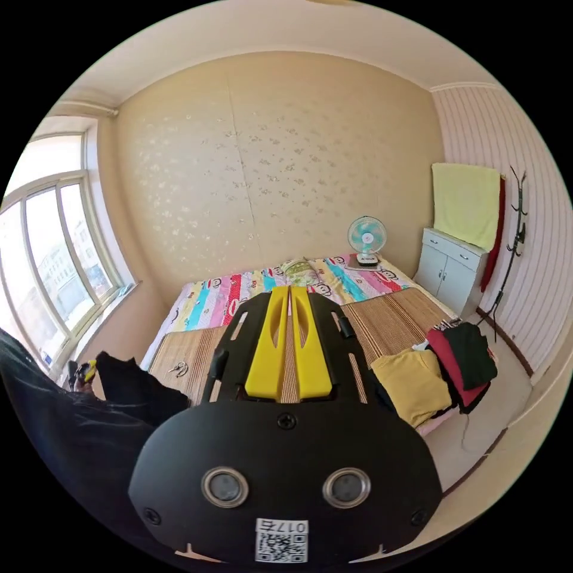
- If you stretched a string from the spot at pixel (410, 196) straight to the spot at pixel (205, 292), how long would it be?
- Around 3051 mm, point to point.
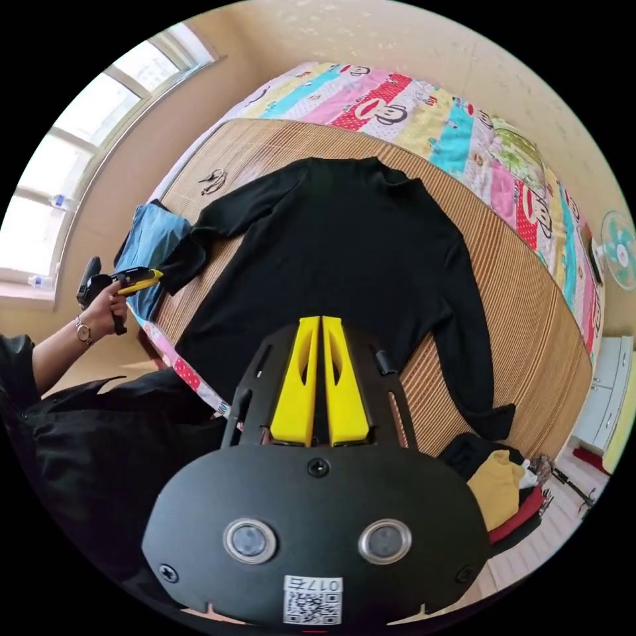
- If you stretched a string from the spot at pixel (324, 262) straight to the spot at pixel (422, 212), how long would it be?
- Around 325 mm, point to point.
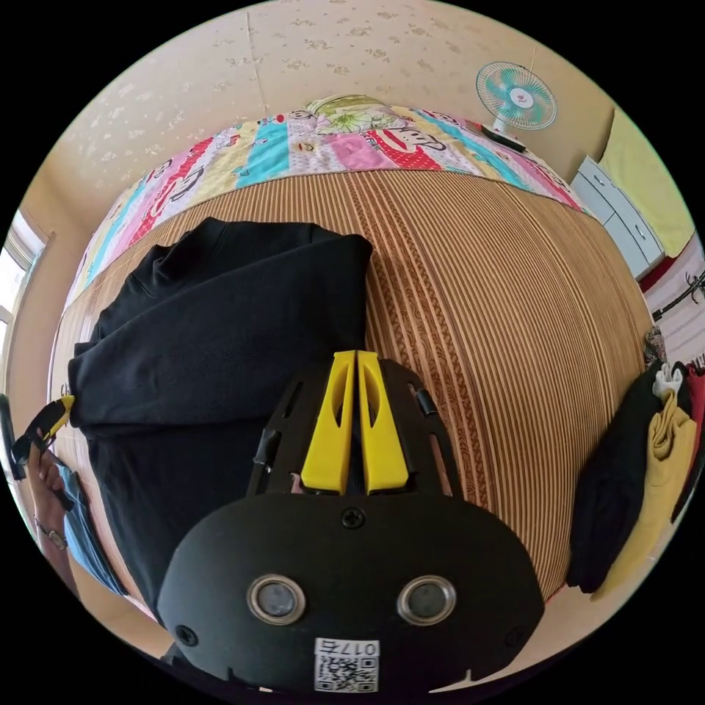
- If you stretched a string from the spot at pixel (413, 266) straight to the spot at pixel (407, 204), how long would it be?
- Around 153 mm, point to point.
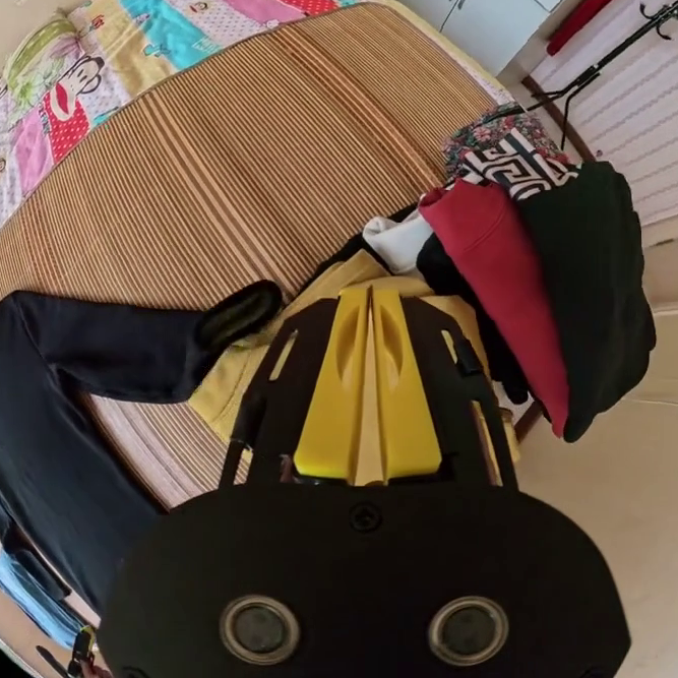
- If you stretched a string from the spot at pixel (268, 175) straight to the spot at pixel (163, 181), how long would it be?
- Around 221 mm, point to point.
